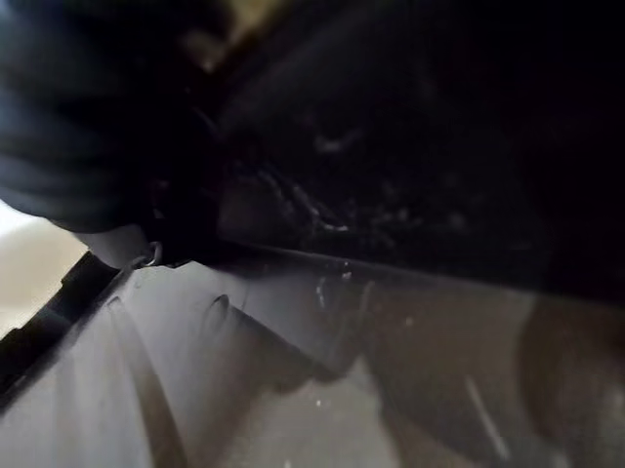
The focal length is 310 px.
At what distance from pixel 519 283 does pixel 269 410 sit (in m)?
0.075

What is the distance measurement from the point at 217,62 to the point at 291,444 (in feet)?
0.370

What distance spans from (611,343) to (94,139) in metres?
0.130

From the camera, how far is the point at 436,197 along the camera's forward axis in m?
0.084

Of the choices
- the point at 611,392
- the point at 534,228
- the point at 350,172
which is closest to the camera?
the point at 611,392

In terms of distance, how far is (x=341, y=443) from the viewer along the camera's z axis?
75 mm

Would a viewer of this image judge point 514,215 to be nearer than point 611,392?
No

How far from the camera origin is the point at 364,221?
3.92 inches

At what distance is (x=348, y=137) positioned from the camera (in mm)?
95

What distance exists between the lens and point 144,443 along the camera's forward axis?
0.386 feet

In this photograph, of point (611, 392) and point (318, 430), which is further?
point (318, 430)

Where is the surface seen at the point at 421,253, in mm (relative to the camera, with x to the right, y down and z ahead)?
(35, 1, 87)

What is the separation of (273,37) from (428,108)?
4.8cm

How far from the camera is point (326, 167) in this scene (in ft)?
0.338

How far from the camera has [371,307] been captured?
3.55 inches

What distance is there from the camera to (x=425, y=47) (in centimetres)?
7.5

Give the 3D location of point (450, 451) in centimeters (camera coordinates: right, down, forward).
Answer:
(3.0, 4.0, 6.0)

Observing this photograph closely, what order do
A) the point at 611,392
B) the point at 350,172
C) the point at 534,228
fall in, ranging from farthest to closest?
the point at 350,172, the point at 534,228, the point at 611,392

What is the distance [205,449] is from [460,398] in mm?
82

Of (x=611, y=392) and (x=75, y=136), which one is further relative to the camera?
(x=75, y=136)

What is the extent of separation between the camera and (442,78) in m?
0.076

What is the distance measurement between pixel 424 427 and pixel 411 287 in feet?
0.111

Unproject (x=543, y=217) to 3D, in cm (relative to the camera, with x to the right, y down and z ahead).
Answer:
(5.6, -0.7, 7.0)
